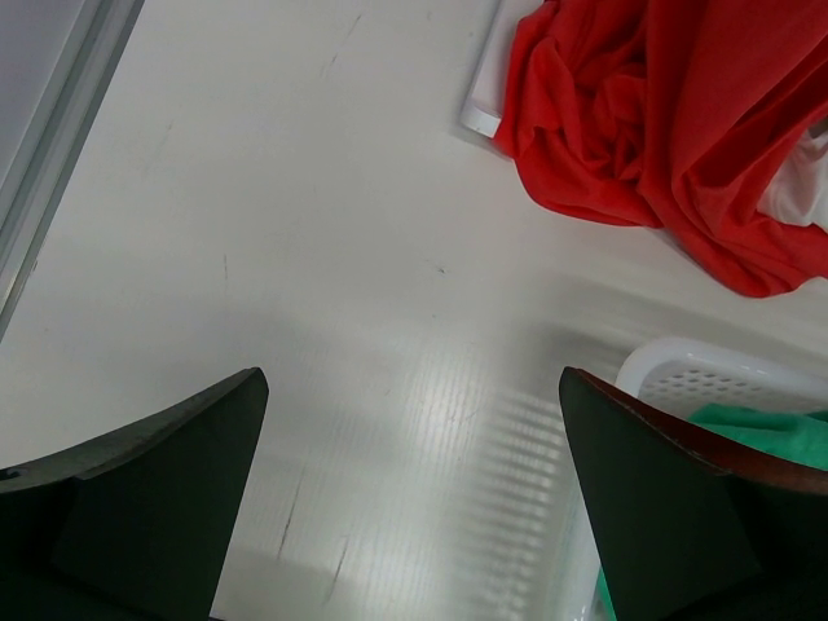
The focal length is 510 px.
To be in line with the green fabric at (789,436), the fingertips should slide 9.8 inches right.
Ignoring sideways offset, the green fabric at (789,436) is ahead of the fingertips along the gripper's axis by 2.7 inches.
